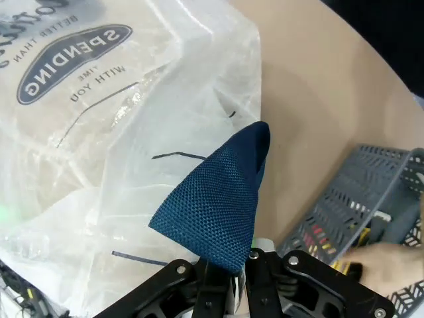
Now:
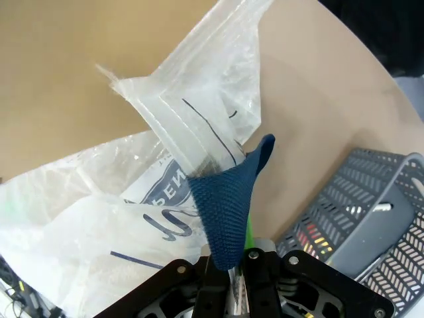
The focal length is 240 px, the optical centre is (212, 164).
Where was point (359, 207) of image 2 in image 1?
[363, 206]
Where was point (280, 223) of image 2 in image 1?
[284, 223]
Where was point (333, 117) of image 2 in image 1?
[334, 114]
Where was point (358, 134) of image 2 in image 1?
[360, 130]
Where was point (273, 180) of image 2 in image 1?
[275, 180]
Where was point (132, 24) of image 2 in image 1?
hidden
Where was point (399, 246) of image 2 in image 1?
[406, 242]
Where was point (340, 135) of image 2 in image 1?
[342, 132]
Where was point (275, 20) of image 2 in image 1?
[271, 18]
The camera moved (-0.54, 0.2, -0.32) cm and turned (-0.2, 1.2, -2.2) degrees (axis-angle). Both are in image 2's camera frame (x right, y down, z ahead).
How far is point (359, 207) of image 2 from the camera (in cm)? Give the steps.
In image 1: (363, 206)
Lens distortion: too large to triangulate
Depth ≈ 21.0 cm
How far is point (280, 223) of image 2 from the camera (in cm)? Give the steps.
In image 1: (284, 223)
Lens distortion: too large to triangulate
Depth ≈ 33.2 cm
